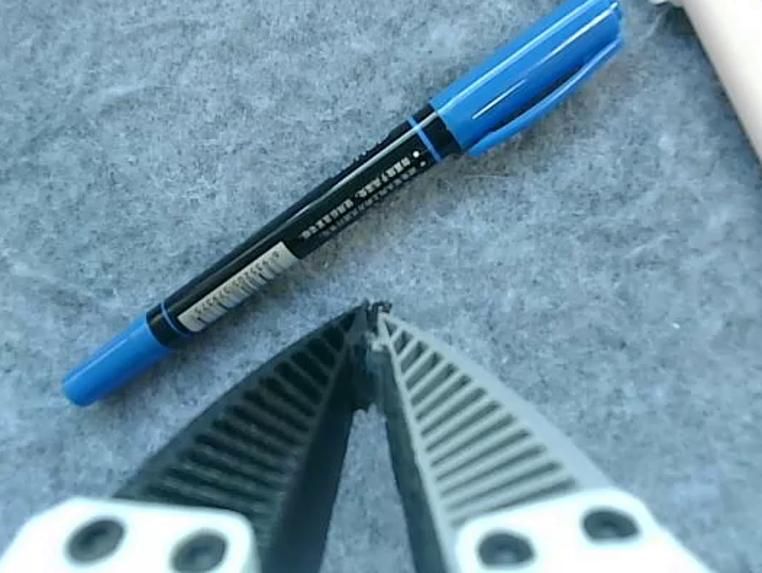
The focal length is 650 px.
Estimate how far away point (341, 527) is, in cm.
13.6
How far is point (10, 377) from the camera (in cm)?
15.3
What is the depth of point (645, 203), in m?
0.131
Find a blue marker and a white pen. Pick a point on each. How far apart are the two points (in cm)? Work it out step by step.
Blue marker: at (362, 187), depth ≈ 13.3 cm
White pen: at (752, 51), depth ≈ 12.6 cm
Offset in the image plane ≈ 7.9 cm
Depth offset = 13.3 − 12.6 = 0.7 cm
Distance = √(offset in the image plane² + depth offset²) = √(7.9² + 0.7²) = 7.9 cm
